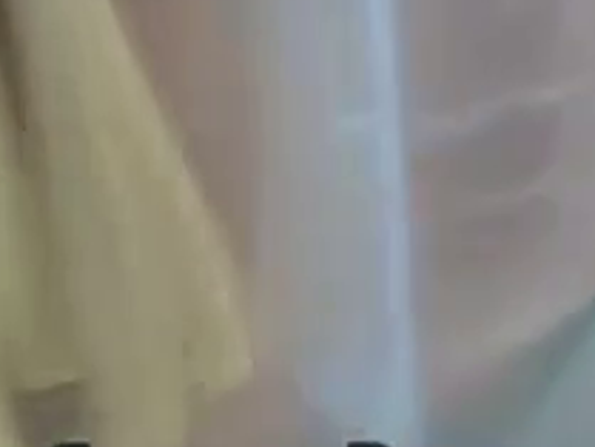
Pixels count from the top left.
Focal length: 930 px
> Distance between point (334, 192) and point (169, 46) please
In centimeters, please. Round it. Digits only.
5
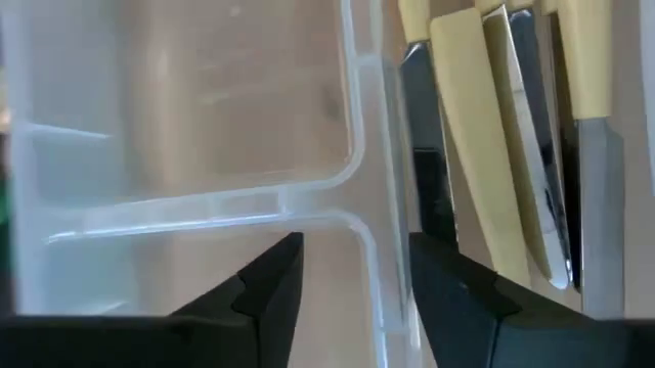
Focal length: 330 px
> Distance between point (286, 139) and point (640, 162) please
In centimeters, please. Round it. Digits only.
15
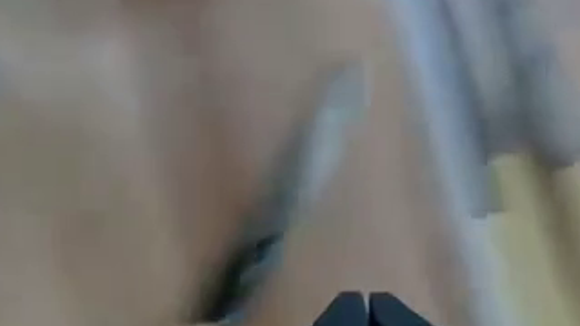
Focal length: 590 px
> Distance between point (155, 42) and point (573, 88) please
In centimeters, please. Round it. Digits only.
15
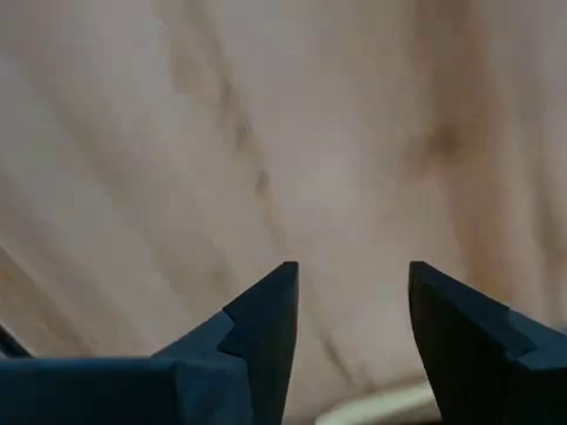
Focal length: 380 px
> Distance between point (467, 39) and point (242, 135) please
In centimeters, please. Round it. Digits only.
11
